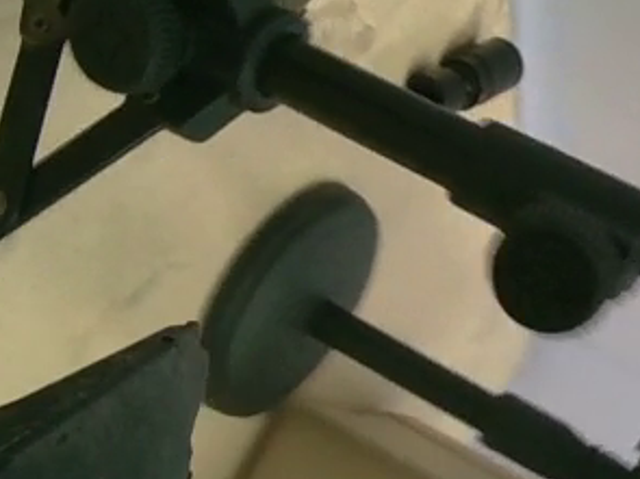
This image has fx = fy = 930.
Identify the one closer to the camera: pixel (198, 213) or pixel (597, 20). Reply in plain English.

Pixel (198, 213) and pixel (597, 20) differ in depth, and the closer of them is pixel (198, 213).

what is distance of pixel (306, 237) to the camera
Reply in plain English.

The photo places pixel (306, 237) at a depth of 15 inches.

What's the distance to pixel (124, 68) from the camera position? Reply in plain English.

Measured from the camera, pixel (124, 68) is 7 inches away.

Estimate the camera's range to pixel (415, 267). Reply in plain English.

Relative to the camera, pixel (415, 267) sits at a depth of 22 inches.

